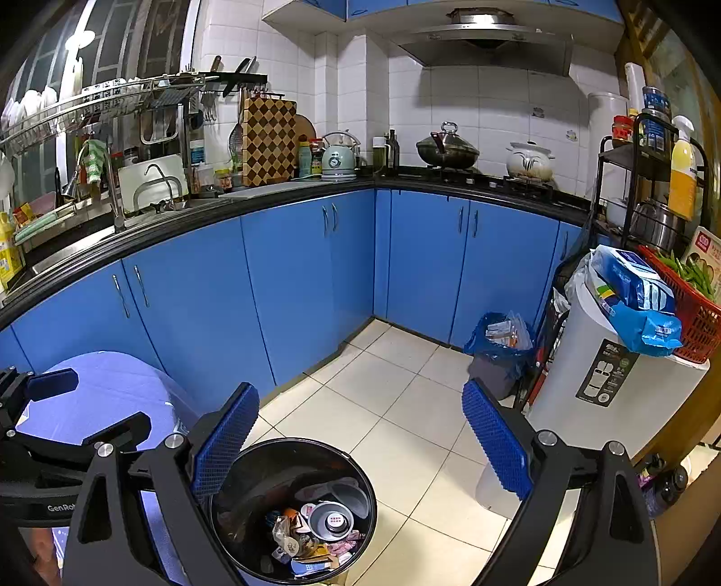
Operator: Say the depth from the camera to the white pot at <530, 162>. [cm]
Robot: 91.3 centimeters
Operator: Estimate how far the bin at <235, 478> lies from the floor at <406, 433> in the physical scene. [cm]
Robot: 74.0 centimeters
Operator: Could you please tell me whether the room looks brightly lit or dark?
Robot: The room looks brightly lit.
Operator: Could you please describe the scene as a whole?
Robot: This is a kitchen with blue cabinets, a dark countertop and white wall tiles. Cookware and bottles stand along the counter, and a dish rack hangs by the window. A two-jawed gripper is in the foreground.
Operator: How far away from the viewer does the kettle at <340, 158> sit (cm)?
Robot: 130.5 centimeters
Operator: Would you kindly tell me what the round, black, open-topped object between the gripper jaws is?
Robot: It is a black bin with some rubbish inside.
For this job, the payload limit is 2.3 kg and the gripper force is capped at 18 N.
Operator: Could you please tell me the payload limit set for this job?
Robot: The payload limit is 2.3 kg.
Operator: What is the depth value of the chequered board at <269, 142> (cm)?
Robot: 106.5 centimeters
